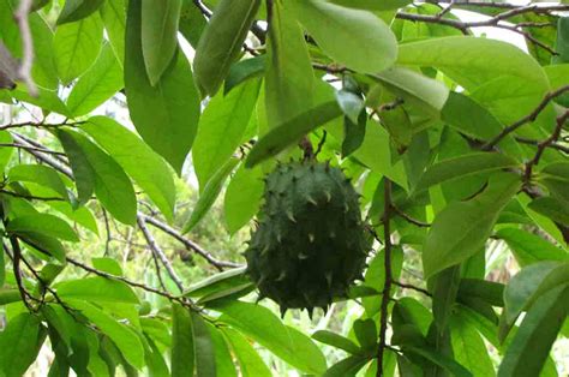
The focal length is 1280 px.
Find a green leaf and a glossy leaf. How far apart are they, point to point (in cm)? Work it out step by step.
Green leaf: pixel (222, 129), depth: about 124.7 cm
Glossy leaf: pixel (136, 161), depth: about 134.5 cm
Offset in the image plane: about 10.0 cm
Depth offset = 134.5 - 124.7 = 9.8 cm
Total distance = sqrt(offset in the image plane^2 + depth offset^2) = sqrt(10.0^2 + 9.8^2) = 14.0 cm
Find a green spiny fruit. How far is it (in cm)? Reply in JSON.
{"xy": [307, 237], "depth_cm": 118.5}
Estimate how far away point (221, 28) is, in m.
1.044
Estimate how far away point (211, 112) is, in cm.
124.6
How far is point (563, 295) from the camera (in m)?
1.122
